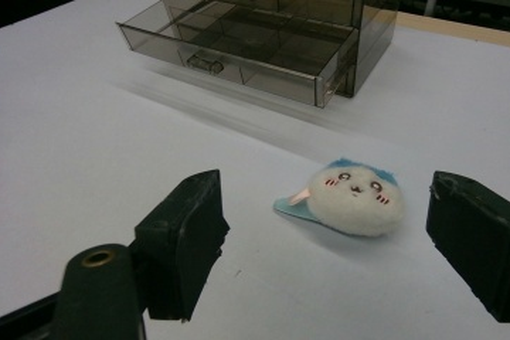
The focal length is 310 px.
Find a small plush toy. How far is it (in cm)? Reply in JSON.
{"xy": [356, 196], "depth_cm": 19.1}
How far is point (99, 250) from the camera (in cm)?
6.5
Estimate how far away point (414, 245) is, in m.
0.206
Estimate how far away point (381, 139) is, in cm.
27.2
